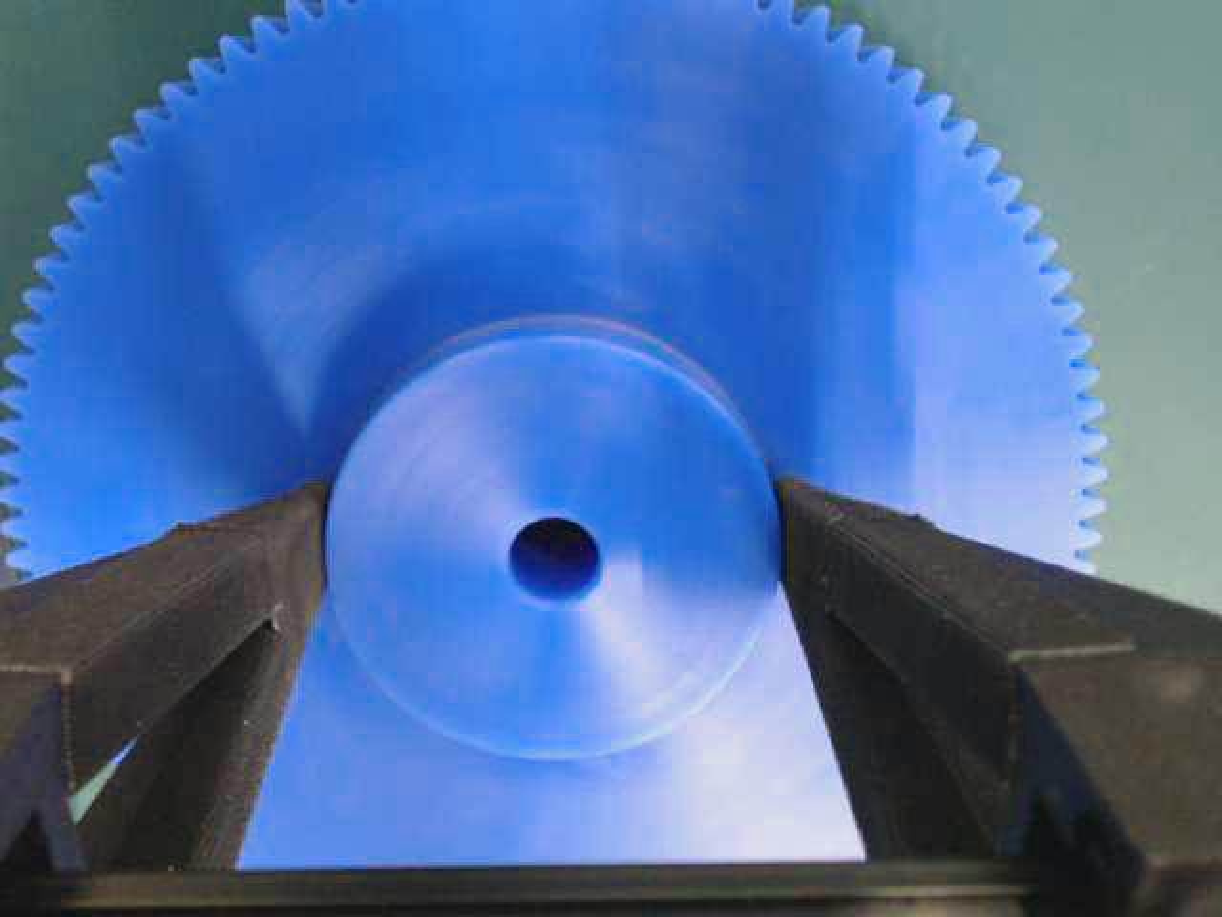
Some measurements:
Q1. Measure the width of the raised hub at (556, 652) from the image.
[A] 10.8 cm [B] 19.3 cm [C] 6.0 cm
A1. C

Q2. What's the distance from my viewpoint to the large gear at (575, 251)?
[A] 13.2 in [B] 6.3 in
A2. B

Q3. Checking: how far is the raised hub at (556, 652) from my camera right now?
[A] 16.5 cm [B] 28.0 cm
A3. A

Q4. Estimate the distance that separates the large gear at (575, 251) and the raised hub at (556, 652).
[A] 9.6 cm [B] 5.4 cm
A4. B

